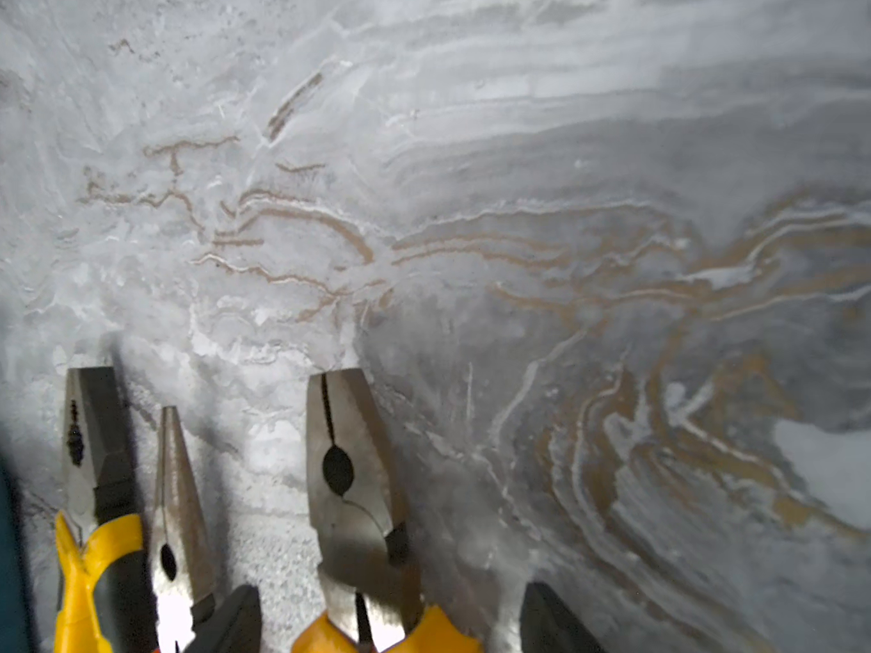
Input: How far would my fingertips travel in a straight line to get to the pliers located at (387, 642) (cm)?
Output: 0.6
